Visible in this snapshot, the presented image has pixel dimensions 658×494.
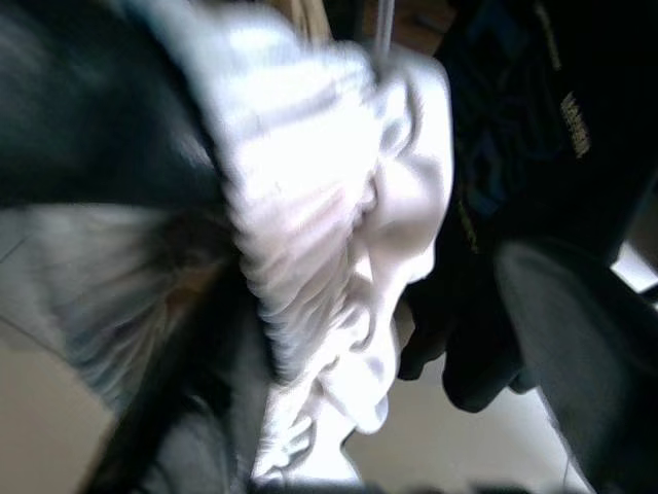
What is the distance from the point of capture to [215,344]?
0.061m

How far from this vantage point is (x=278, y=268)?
0.226 ft

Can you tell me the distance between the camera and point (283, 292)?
72 mm

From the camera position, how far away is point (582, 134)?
0.920 feet

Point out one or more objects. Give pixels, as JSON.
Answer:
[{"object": "black shirt", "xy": [545, 154]}]

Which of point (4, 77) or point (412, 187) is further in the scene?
point (412, 187)

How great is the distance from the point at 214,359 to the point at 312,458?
99mm

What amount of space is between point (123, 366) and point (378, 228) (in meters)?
0.067

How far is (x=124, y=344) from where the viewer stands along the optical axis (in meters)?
0.089

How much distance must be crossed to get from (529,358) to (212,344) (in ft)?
0.227

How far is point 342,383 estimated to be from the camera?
12.8cm

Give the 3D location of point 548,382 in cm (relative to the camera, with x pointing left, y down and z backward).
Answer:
(-4.4, 2.8, -8.4)

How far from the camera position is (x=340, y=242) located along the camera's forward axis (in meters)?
0.084

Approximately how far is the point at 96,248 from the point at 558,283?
0.089 m

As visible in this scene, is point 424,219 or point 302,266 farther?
point 424,219

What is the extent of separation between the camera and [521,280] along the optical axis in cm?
8.8

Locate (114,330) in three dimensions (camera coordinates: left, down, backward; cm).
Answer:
(4.6, 1.8, -8.8)

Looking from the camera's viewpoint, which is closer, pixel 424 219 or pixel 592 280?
pixel 592 280
